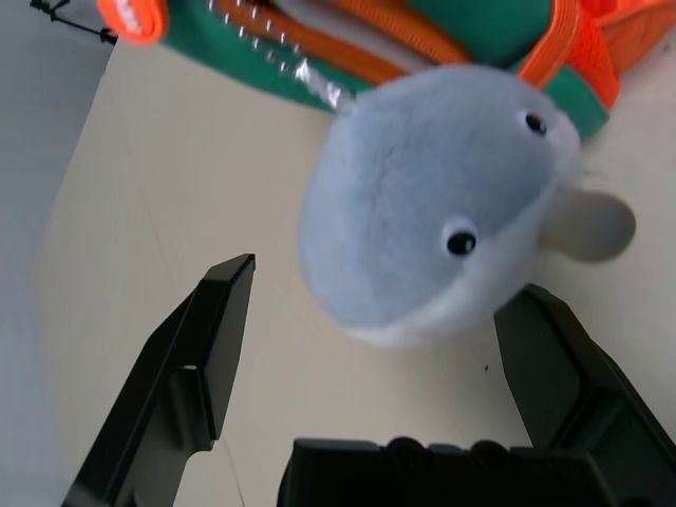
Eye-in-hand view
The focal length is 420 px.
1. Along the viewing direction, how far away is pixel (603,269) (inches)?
8.1 inches.
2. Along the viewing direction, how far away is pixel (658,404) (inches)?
7.4 inches.
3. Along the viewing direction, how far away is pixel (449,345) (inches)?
9.8 inches.
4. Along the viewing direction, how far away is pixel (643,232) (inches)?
7.6 inches.
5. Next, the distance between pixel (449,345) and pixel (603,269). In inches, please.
3.6 inches.
